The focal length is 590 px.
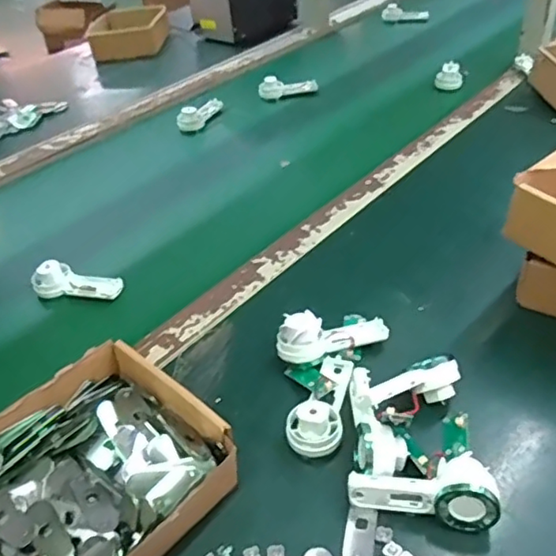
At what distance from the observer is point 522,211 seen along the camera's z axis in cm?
46.7

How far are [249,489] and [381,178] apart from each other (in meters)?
0.43

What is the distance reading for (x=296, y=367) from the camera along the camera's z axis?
0.48 m

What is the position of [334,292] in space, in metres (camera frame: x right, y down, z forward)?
(0.054, 0.014, 0.567)

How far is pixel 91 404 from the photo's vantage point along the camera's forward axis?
1.432 feet

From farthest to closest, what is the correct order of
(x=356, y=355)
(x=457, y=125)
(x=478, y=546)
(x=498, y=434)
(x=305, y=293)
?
(x=457, y=125) → (x=305, y=293) → (x=356, y=355) → (x=498, y=434) → (x=478, y=546)

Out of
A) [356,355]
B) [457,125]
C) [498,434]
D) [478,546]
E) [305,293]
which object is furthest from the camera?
[457,125]

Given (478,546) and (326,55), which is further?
(326,55)

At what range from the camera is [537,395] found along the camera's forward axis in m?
0.46

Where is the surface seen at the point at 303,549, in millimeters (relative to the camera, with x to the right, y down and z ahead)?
(16, 173, 376)

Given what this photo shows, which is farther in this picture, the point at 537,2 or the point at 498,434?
the point at 537,2

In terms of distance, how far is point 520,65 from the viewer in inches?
35.98

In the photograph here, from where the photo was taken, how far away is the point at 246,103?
3.084ft

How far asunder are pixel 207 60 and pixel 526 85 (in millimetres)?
625

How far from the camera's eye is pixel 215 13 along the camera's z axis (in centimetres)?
110.5

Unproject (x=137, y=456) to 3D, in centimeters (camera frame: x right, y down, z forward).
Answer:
(-9.5, 12.0, 39.9)

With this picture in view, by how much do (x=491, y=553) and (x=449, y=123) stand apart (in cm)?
60.3

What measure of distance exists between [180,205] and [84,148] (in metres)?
0.17

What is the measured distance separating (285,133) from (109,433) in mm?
639

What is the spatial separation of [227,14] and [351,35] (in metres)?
0.27

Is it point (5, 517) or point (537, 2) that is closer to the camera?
point (5, 517)

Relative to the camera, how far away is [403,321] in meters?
0.52

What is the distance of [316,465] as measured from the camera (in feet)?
1.39
